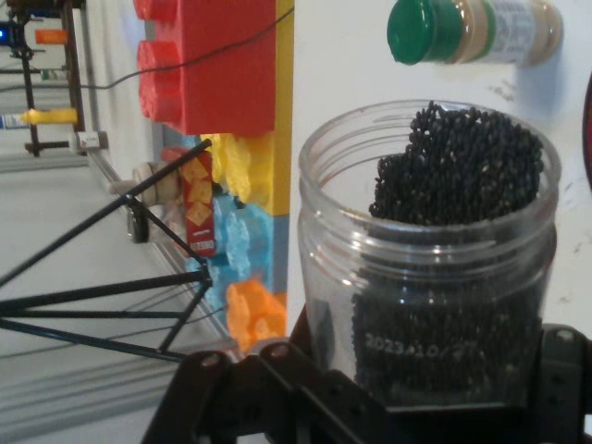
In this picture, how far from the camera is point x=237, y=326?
The depth is 106.8 cm.
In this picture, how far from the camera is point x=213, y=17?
The depth is 81.3 cm.
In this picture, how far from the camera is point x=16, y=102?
The depth is 268.6 cm.
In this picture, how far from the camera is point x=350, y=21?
The depth is 52.0 cm.
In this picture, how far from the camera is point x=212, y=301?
The depth is 118.4 cm.
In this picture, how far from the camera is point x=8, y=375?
The depth is 109.4 cm.
